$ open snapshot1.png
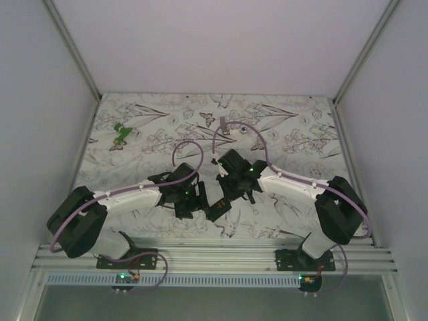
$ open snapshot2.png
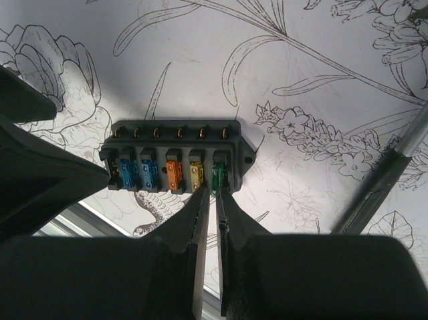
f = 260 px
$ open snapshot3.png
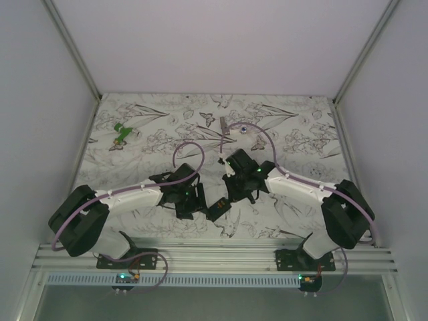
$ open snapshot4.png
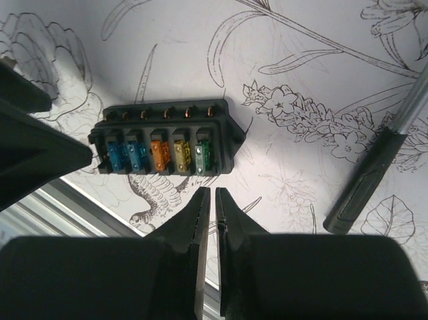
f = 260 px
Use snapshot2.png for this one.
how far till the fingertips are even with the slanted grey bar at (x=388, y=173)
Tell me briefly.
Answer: 1.6 centimeters from the fingertips.
